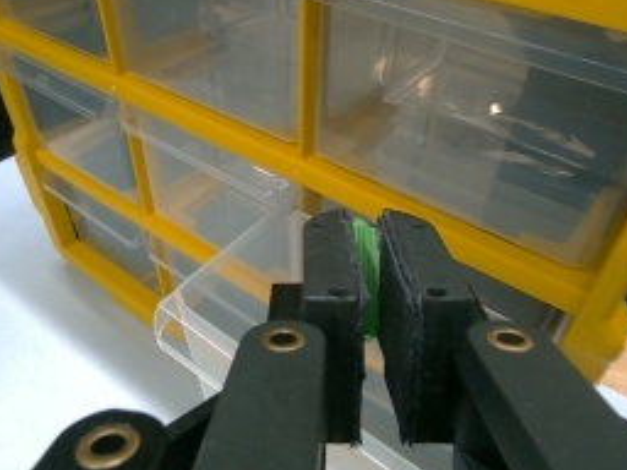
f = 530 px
Of the two, the point at 57,140 and the point at 608,111, the one nearest the camera is the point at 608,111.
The photo places the point at 491,74 at a depth of 161 mm.
Relative to the camera, the point at 89,170 sits at a depth of 361 mm.
A straight line from the point at 268,150 to the point at 89,170 would be 186 mm long.
The point at 608,111 and the point at 608,67 sit about 20 mm from each other.
The z-distance from the camera to the point at 3,368 is 390 mm.
